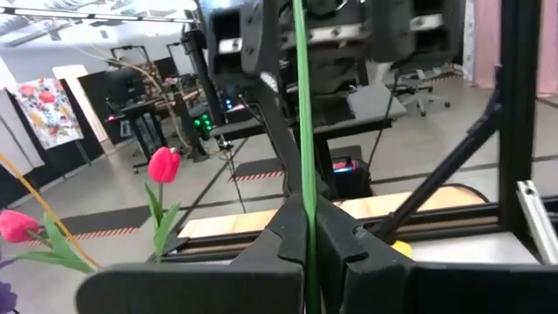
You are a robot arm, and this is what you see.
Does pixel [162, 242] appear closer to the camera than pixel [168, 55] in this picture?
yep

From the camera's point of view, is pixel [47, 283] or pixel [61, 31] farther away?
pixel [61, 31]

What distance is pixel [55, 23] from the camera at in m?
4.4 m

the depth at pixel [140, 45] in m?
4.9 m

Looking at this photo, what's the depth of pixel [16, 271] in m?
2.7 m

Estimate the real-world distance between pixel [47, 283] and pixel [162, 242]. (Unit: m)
2.8 m

